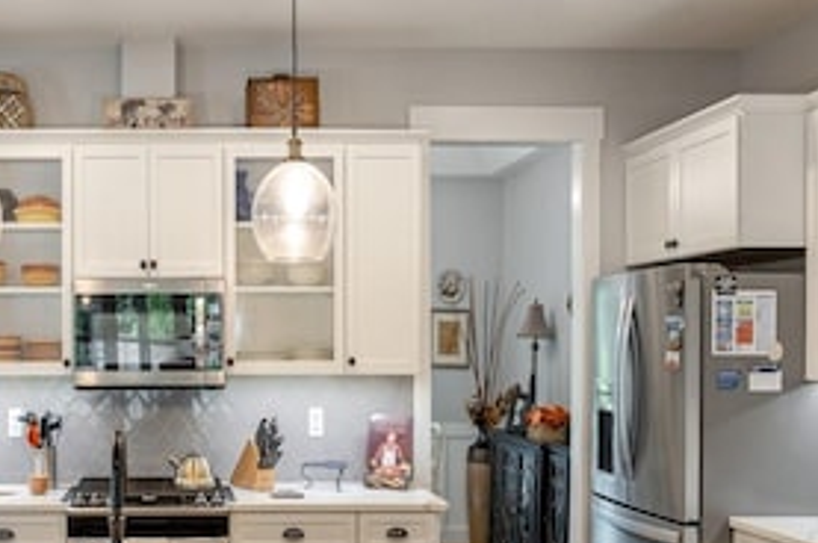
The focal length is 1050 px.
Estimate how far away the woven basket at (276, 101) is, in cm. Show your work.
Edges: (244, 100), (320, 100)
True span ~ 32.7 cm
Span in pixels = 320 - 244 = 76 px
Distance from the camera = focal length * true span / span in pixels = 1050 * 32.7 / 76 = 451.8 cm
